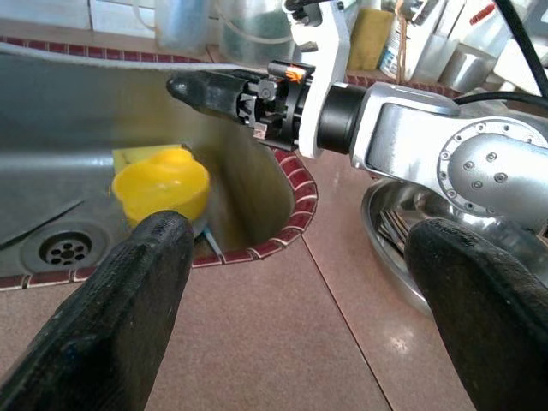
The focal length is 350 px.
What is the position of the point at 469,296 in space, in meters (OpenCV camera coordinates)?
(0.042, 0.020, 0.074)

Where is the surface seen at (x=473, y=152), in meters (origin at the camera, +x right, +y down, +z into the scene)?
(0.107, -0.027, 0.185)

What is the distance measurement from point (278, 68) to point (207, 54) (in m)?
0.27

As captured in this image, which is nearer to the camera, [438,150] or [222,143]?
[438,150]

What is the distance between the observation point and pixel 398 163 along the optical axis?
0.22 meters

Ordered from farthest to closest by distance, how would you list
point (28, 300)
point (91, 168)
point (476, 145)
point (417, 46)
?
point (417, 46) > point (91, 168) > point (476, 145) > point (28, 300)

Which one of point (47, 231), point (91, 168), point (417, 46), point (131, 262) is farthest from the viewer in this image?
point (417, 46)

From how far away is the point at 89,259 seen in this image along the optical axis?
15.06 inches

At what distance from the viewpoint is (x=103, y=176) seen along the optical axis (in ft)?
1.53

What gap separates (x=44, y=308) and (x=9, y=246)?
277mm

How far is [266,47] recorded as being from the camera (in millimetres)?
433

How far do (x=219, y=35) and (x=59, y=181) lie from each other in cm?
28.2

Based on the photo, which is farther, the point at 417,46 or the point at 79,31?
the point at 417,46

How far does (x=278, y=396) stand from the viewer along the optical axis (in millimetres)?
156

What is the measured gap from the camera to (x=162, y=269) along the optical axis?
76 millimetres

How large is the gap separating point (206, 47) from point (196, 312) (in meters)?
0.39

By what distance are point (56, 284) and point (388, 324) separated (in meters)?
0.18

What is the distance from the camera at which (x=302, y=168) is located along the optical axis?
0.31 m

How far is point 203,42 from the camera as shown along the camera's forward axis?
45.3 centimetres

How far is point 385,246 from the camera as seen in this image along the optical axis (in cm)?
24.9

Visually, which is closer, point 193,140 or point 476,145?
point 476,145

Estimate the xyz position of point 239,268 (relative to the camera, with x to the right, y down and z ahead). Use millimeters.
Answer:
(-23, 39, 206)

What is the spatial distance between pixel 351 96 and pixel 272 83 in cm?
5.2
